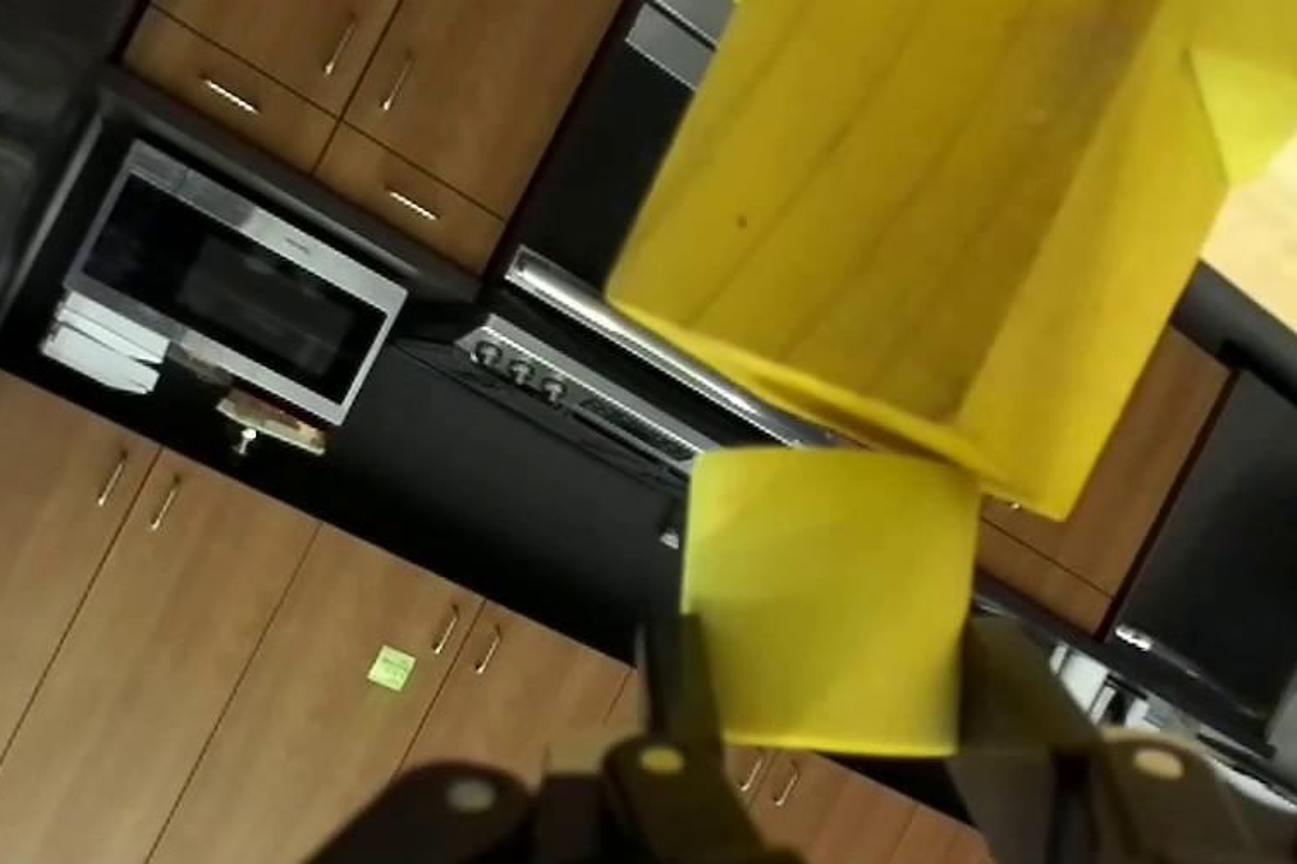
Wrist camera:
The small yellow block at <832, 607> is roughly 0.036 meters across.
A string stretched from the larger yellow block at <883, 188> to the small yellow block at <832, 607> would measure 0.049 meters.
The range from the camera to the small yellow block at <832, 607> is 0.155 meters.
